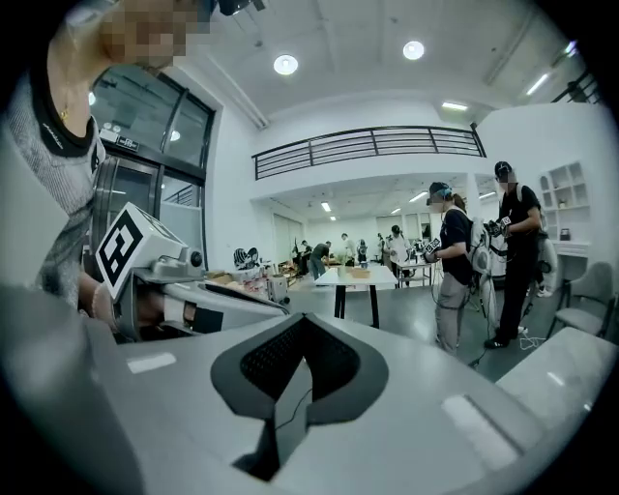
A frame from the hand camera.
Query: Quick check: how far is the spot at pixel (259, 287) from the spot at pixel (208, 194)? Measure in m. Format: JSON
Result: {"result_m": 2.0}
Query: The spot at pixel (259, 287) — depth? Measure in m. Format: JSON
Result: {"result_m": 2.2}
Query: camera to the spot at pixel (208, 194) distance pls
Measure in m. Format: JSON
Result: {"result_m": 2.5}
Query: Could you estimate how far the spot at pixel (421, 138) is from the camera? Measure in m. Format: JSON
Result: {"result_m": 2.4}
Query: Identify the one closer to the camera: the spot at pixel (183, 166) or the spot at pixel (182, 258). Format: JSON
Result: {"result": "spot at pixel (182, 258)"}
